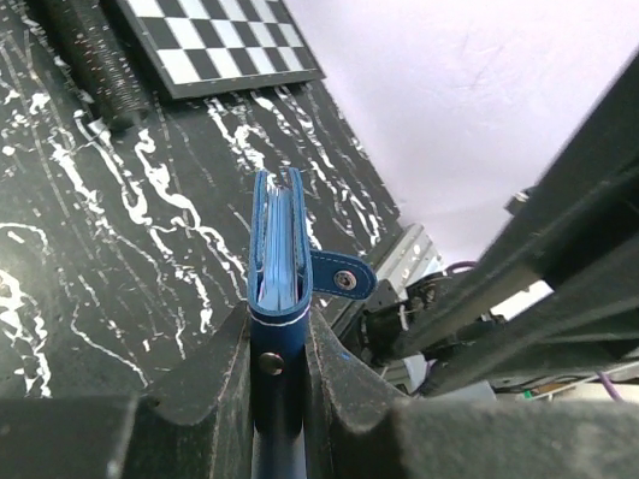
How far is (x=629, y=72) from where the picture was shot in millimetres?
140

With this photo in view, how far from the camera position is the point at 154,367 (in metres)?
0.33

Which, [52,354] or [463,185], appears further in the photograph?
[463,185]

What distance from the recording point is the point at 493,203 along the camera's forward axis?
0.72 metres

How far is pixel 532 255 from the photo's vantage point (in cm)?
15.5

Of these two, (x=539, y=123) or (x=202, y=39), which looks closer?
(x=202, y=39)

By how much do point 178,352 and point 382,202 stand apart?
0.45 meters

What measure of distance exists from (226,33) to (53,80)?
0.23 metres

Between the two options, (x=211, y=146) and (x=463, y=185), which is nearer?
(x=211, y=146)

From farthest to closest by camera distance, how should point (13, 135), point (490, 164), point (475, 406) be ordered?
point (490, 164) → point (13, 135) → point (475, 406)

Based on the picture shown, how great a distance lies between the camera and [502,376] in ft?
0.53

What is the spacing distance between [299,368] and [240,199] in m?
0.38

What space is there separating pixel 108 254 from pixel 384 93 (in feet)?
1.66

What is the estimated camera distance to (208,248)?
41.9 cm

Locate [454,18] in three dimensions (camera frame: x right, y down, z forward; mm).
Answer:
(176, -290, 642)

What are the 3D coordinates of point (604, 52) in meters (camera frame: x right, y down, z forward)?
(0.338, -0.222, 0.590)

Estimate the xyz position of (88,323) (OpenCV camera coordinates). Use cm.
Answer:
(-15.7, 5.7, 30.8)

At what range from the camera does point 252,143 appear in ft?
1.74

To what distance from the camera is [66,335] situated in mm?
294

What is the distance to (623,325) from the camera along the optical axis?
0.529ft

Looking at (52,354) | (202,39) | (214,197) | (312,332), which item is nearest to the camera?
(312,332)

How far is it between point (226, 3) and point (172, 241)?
331mm

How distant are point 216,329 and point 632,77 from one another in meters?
0.33
